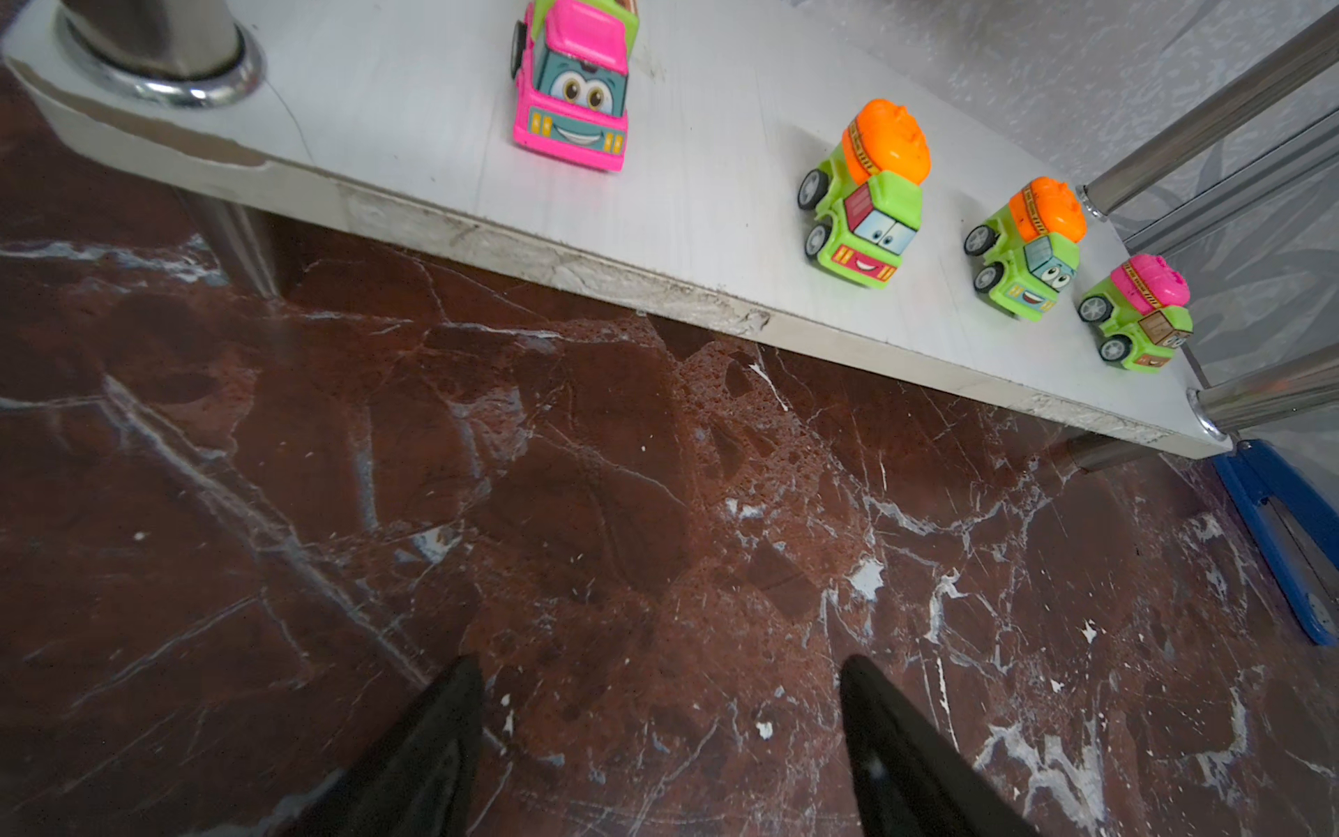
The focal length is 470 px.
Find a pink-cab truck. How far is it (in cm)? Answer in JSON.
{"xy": [574, 39], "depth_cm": 11.0}
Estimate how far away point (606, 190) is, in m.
0.136
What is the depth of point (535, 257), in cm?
12.4
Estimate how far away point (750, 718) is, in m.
0.161
